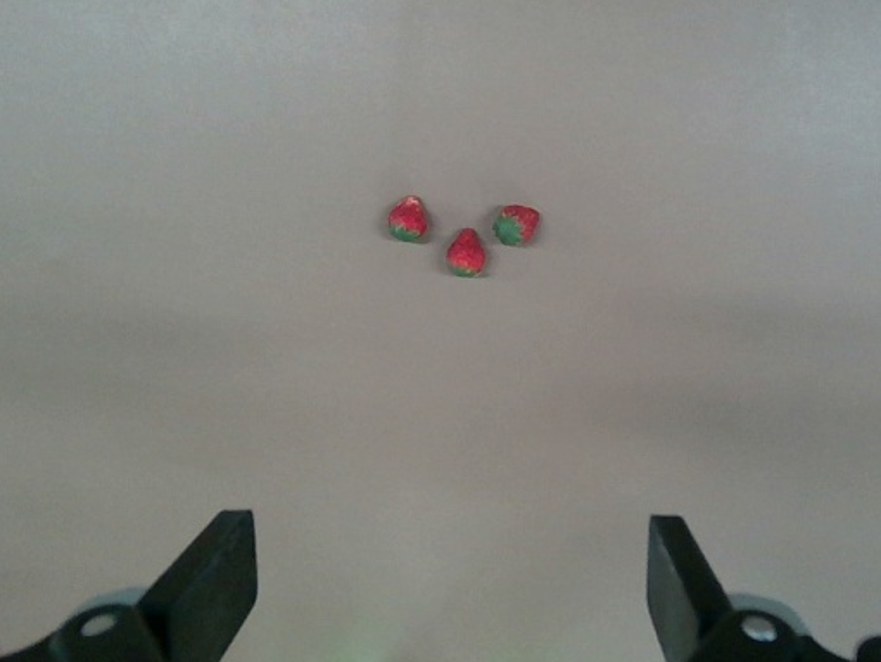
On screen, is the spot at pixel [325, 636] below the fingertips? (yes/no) Yes.
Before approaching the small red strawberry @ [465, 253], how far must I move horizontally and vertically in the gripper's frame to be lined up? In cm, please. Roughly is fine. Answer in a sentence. To line the gripper up with the small red strawberry @ [465, 253] in its own frame, it should move 1 cm to the left and 4 cm up.
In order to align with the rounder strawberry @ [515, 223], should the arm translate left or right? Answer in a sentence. With respect to the fingers, the rounder strawberry @ [515, 223] is located on the right.
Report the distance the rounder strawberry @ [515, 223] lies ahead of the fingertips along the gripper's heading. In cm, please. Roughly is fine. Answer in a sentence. Along where the gripper points, the separation between its tips and the rounder strawberry @ [515, 223] is 38 cm.
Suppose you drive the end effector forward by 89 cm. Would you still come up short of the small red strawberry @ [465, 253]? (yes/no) No
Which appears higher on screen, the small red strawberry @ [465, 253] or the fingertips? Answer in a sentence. In the shot, the small red strawberry @ [465, 253] appears higher than the fingertips.
